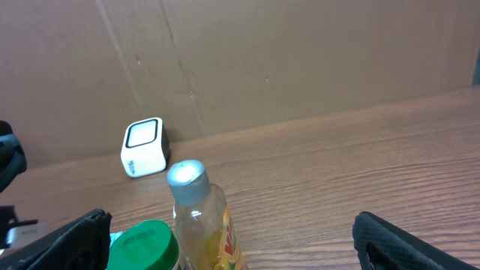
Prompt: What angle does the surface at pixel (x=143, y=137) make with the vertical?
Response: about 71 deg

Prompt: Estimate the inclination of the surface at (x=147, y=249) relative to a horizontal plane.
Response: about 0 deg

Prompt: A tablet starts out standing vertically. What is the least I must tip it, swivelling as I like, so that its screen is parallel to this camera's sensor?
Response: about 25 deg

